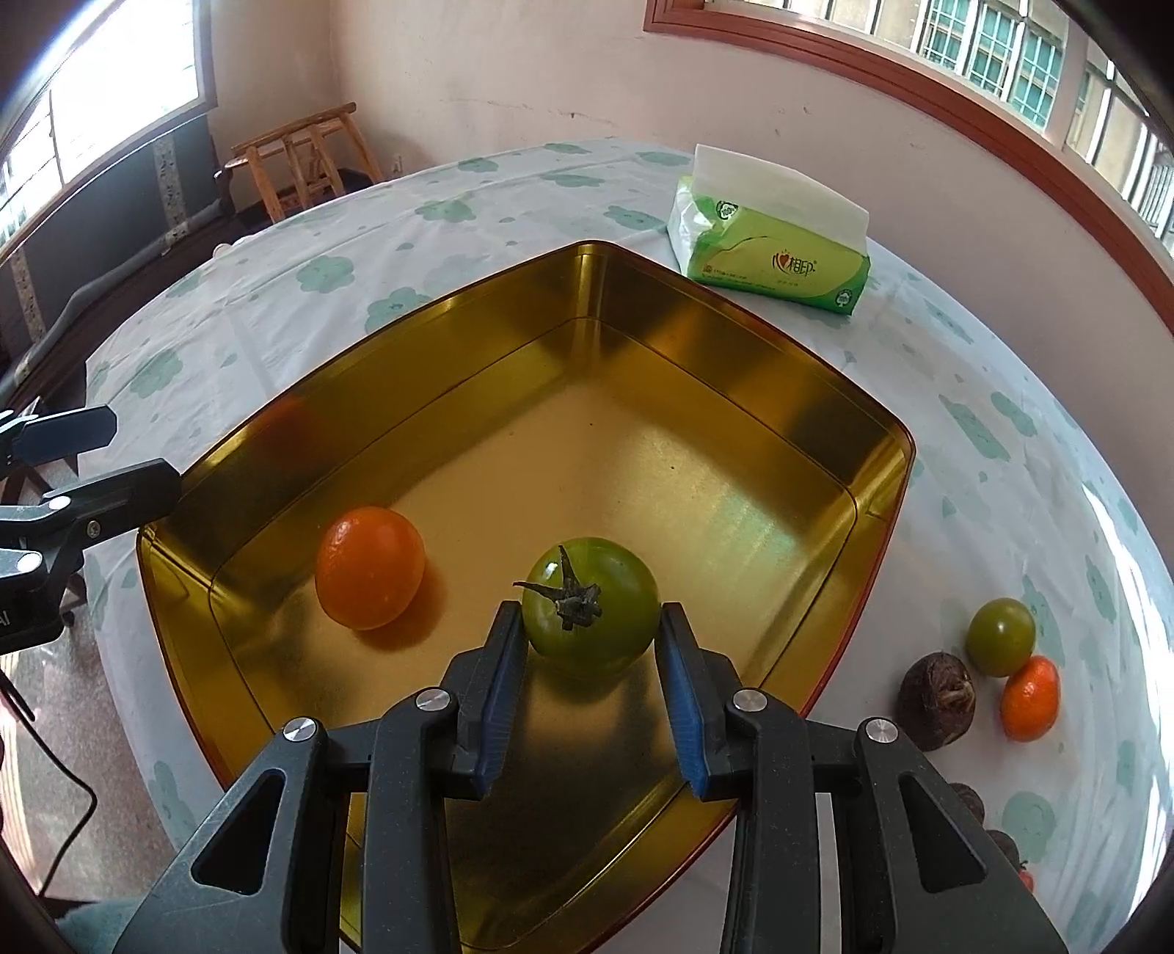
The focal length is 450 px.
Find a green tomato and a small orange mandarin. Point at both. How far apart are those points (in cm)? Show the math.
Green tomato: pixel (588, 601), depth: about 10.2 cm
Small orange mandarin: pixel (368, 571), depth: about 11.8 cm
Offset in the image plane: about 6.4 cm
Depth offset = 11.8 - 10.2 = 1.6 cm
Total distance = sqrt(offset in the image plane^2 + depth offset^2) = sqrt(6.4^2 + 1.6^2) = 6.6 cm
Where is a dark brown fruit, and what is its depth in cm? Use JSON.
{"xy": [935, 700], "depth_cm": 11.3}
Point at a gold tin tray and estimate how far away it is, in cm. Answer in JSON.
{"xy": [580, 392], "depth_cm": 20.3}
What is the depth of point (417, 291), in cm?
24.3
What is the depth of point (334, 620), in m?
0.12
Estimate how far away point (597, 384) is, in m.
0.21
